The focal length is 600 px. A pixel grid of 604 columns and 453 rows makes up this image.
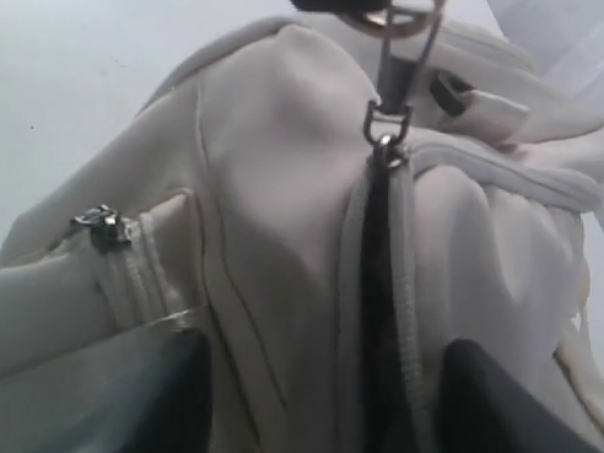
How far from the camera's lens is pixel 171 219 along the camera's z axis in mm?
158

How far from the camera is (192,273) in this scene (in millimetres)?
153

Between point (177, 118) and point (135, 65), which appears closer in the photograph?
point (177, 118)

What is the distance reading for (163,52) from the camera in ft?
1.36

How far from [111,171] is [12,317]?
0.151ft

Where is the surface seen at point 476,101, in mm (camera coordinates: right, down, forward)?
(61, -44, 210)

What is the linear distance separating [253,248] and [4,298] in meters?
0.07

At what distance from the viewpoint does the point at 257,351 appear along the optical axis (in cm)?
14.2

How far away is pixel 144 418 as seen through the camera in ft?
0.28

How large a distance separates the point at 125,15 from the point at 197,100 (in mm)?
281

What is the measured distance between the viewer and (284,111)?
0.15 m

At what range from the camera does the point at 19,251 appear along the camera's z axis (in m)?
0.18

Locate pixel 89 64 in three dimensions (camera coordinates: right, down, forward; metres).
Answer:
(-0.129, -0.098, 0.375)

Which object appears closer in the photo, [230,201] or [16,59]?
[230,201]

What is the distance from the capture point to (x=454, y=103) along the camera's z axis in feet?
0.70

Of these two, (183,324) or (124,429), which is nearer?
(124,429)

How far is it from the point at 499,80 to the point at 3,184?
0.24 meters
